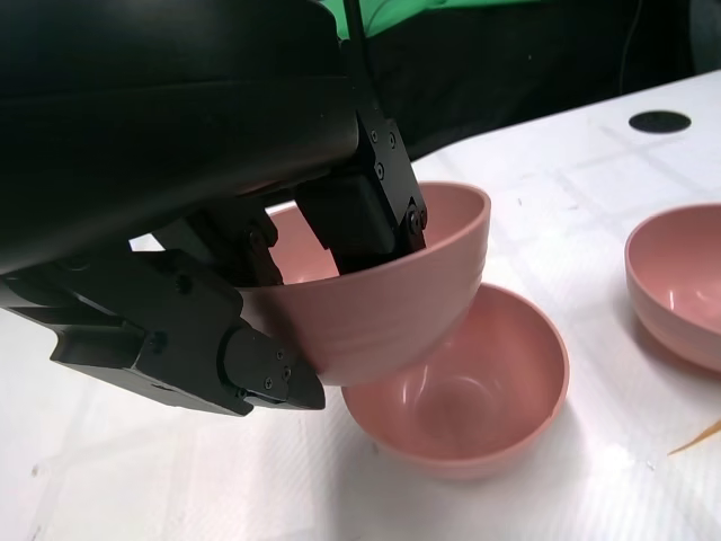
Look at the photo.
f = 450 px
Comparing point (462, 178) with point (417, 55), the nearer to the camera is point (462, 178).
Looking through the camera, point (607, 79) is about 77.0 centimeters away.
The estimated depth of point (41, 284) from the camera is 7.0 centimeters.
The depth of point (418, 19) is 69.2 centimeters.
